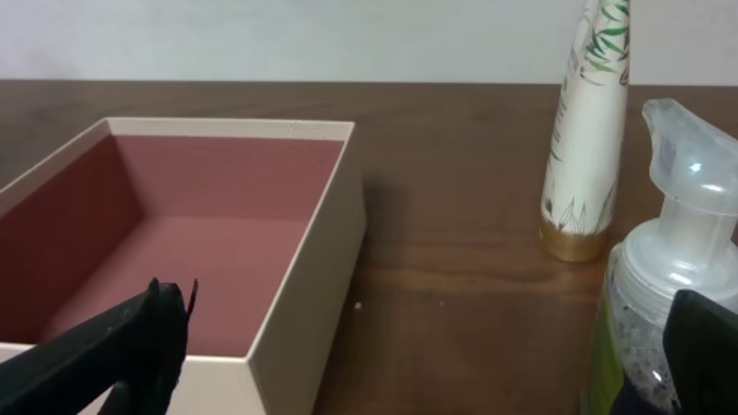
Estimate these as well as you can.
fingers to the bottle seen at 677,254 how far
[cm]
10.7
